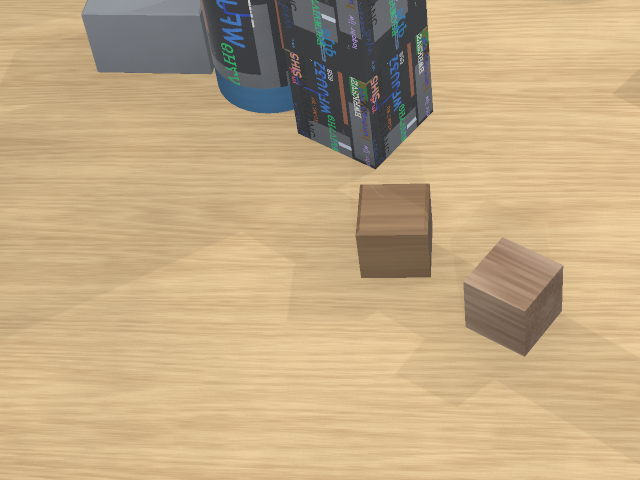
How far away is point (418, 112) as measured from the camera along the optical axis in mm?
625

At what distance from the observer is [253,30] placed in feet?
2.010

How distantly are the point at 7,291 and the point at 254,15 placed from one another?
158 mm

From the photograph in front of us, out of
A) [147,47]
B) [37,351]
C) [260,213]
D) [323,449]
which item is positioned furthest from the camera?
[147,47]

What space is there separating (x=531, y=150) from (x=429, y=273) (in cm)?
8.5

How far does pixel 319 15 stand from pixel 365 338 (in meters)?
0.132

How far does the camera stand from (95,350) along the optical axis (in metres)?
0.563

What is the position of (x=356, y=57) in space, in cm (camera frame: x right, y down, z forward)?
(1.5, -7.4, 57.1)

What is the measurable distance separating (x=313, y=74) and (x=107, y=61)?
0.126m

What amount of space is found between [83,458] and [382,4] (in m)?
0.213

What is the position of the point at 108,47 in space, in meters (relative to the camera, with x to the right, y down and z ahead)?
(-0.100, -0.091, 0.667)

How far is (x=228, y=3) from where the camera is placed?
605 millimetres

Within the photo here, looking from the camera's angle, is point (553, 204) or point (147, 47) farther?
point (147, 47)

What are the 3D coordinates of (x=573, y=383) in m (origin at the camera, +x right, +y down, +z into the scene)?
(0.095, 0.054, 0.527)

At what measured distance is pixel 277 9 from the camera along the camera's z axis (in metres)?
0.606

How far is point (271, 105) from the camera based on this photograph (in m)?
0.645

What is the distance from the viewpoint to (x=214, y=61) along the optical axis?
647 millimetres

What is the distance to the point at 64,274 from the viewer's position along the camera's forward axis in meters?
0.593

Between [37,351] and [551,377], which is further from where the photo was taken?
[37,351]

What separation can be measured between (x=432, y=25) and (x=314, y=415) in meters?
0.233

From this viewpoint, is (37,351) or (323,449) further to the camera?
(37,351)

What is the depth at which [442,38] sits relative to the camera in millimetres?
671

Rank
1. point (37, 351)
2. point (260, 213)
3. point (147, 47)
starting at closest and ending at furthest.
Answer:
point (37, 351), point (260, 213), point (147, 47)
